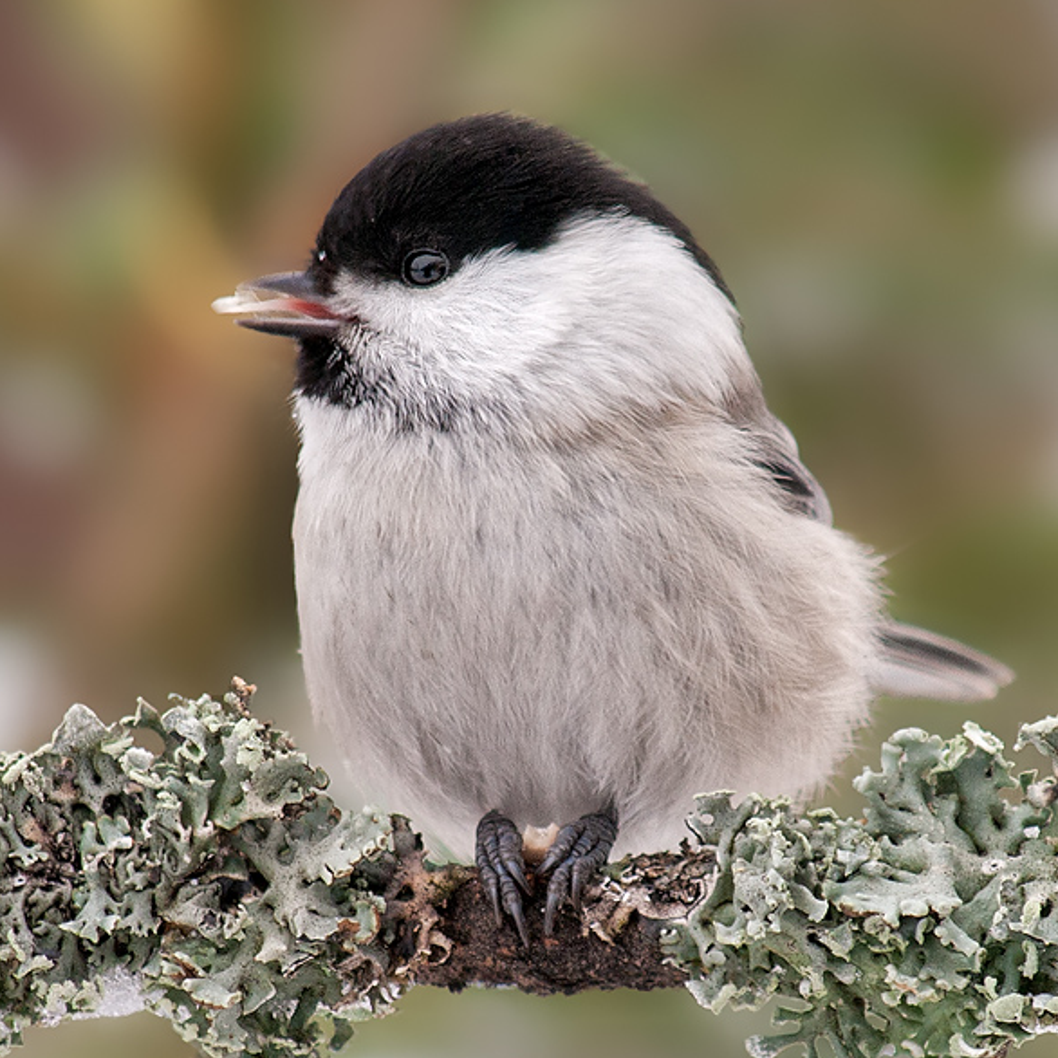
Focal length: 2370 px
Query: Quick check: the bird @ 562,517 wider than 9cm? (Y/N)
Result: N
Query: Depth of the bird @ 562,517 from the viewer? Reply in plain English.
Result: The bird @ 562,517 is at a depth of 7.4in.
